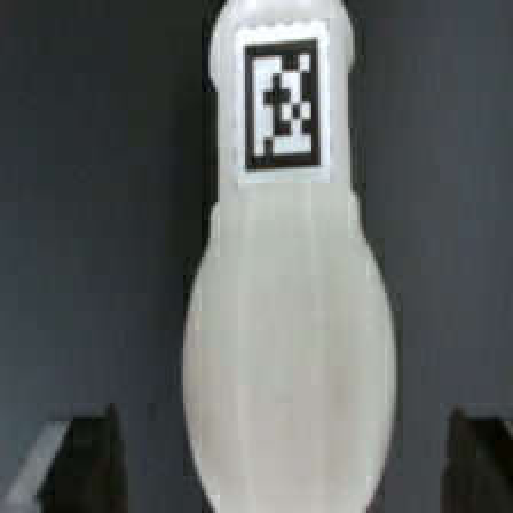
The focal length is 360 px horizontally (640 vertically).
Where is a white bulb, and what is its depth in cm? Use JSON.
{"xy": [289, 351], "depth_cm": 8.6}
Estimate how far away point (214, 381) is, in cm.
8.7
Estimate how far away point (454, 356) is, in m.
0.14
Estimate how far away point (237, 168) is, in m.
0.10
